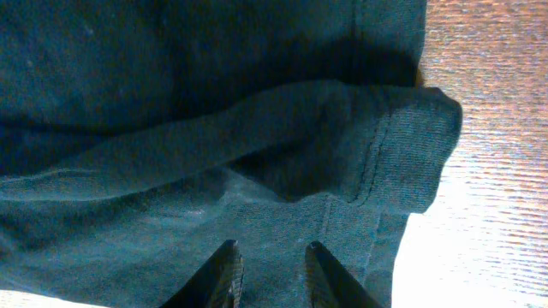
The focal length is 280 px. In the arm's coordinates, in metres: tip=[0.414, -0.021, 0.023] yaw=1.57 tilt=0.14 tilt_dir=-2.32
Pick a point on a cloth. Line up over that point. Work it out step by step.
Cloth: pixel (128, 85)
Spot straight below the gripper: (278, 208)
Error right in the picture ≈ -0.063 m
Error up in the picture ≈ 0.052 m
Picture right, in the arm's axes = (cos(yaw), sin(yaw)) = (cos(1.57), sin(1.57)) = (0.001, 1.000)
Picture up, in the arm's axes = (-sin(yaw), cos(yaw)) = (-1.000, 0.001)
Move = error right · picture right + error up · picture up = -0.063 · (0.001, 1.000) + 0.052 · (-1.000, 0.001) = (-0.052, -0.063) m
Goal = tip + move = (0.414, -0.021) + (-0.052, -0.063) = (0.362, -0.084) m
Length of the move = √((-0.052)² + (-0.063)²) = 0.082 m
Lined up already (within 0.02 m)? 0.082 ≥ 0.02, so no
